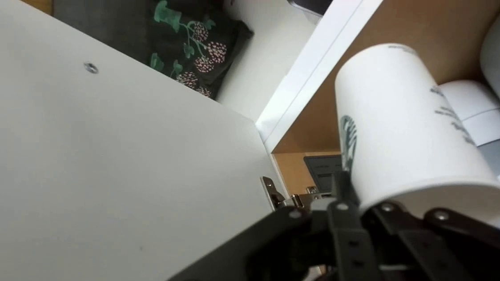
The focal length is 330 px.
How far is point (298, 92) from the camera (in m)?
0.355
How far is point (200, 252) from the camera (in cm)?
21.5
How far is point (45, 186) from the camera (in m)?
0.156
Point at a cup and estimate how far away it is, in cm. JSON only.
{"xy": [409, 129], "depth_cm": 14.0}
